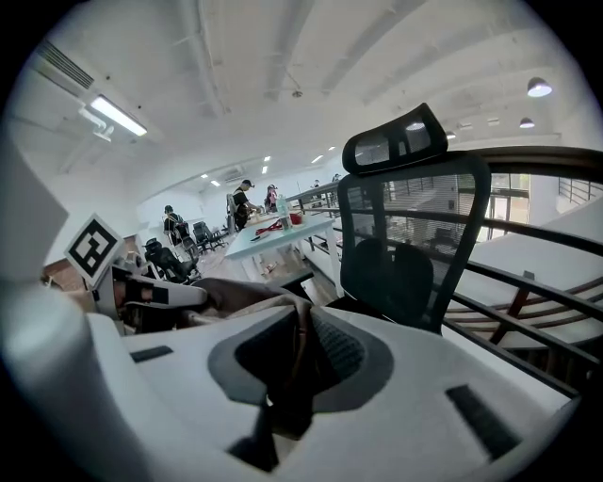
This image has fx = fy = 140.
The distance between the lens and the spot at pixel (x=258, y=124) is two hundred seventy-one centimetres.
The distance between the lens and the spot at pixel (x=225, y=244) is four hundred fifty-two centimetres.
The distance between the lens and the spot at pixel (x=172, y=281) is one hundred seventy-seven centimetres.
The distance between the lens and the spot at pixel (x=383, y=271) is forty-three centimetres.
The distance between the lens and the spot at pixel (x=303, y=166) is four hundred sixty-two centimetres.
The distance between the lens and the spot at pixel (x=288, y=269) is two hundred seven centimetres.
